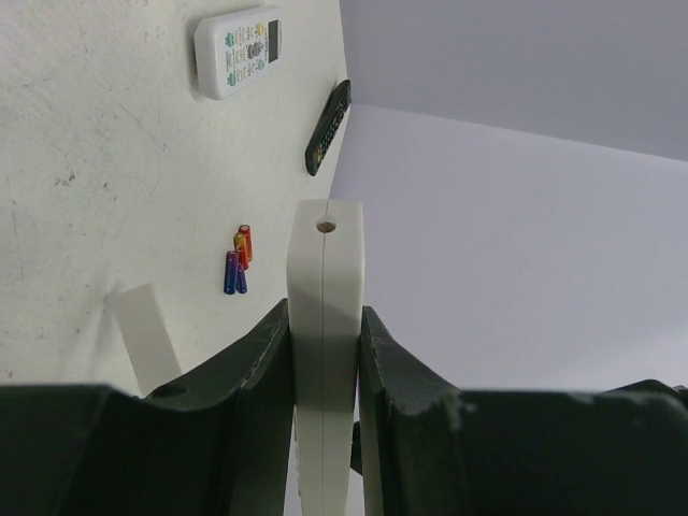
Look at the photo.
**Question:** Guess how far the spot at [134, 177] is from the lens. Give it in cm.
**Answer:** Looks like 24.6 cm.

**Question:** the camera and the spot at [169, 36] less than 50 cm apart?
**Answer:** yes

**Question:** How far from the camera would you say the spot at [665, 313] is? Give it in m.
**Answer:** Around 0.779 m.

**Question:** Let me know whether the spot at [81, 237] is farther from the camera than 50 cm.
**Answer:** no

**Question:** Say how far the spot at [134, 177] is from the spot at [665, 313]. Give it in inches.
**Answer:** Roughly 35.9 in.

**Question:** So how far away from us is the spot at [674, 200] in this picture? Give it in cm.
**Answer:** 82.5 cm or so.

